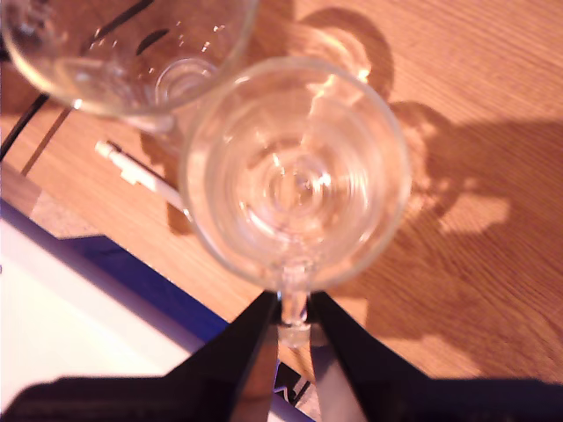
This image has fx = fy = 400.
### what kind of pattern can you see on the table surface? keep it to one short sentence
it has a streaky wood grain pattern.

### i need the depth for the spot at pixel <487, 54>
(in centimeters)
20.3

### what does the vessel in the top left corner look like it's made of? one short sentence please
it looks like clear glass or a clear plastic.

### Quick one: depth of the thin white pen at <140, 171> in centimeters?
23.3

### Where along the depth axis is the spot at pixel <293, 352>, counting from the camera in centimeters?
23.6

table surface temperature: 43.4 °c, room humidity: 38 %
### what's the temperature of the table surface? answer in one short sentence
the table surface is at 43.4 °c.

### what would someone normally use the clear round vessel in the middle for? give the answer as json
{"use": "holding drinks"}

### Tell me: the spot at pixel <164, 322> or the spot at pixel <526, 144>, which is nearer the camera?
spot at pixel <526, 144>

